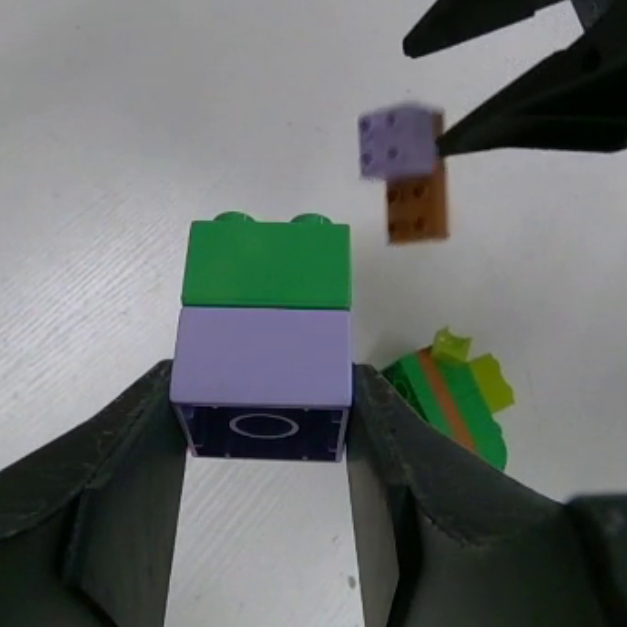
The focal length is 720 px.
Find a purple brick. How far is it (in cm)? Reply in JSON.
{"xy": [398, 135], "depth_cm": 33.5}
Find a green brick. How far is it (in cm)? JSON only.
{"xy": [243, 263], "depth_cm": 13.5}
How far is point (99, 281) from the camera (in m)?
0.370
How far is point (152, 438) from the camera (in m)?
0.110
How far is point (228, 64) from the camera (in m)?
0.453
